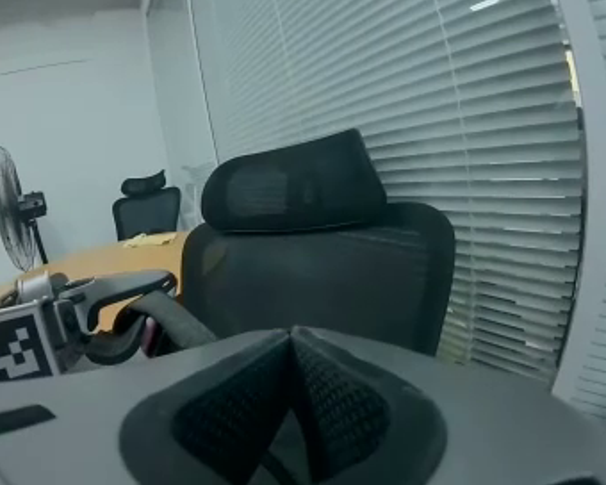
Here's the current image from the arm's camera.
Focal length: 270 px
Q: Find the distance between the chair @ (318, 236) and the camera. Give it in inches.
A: The depth is 18.1 in.
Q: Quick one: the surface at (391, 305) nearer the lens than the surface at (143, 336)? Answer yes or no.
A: No.
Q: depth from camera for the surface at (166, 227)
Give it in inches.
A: Approximately 63.3 in.
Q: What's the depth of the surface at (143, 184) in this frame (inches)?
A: The depth is 63.8 in.
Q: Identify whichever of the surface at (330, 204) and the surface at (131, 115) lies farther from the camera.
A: Looks like the surface at (131, 115).
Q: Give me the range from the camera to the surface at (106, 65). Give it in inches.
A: I'd estimate 60.3 in.
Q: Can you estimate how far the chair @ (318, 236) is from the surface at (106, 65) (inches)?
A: The distance is about 91.7 in.
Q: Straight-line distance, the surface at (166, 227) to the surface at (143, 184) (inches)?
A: Straight line: 13.9 in.
